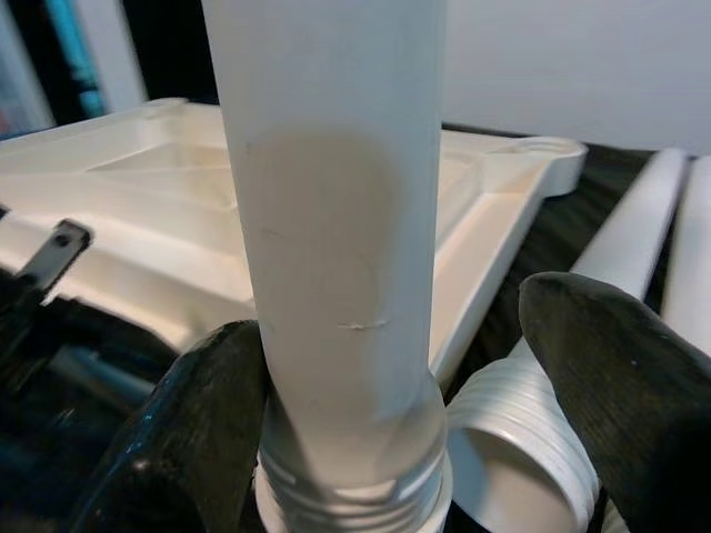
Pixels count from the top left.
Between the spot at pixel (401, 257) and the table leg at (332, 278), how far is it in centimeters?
1.2 cm

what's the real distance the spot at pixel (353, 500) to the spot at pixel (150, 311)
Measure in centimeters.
18.5 cm

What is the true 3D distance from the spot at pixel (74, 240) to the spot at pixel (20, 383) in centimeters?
5.1 cm

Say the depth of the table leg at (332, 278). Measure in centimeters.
6.9 cm

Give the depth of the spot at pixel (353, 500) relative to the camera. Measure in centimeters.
8.3 cm

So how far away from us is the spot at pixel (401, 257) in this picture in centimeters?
7.2 cm

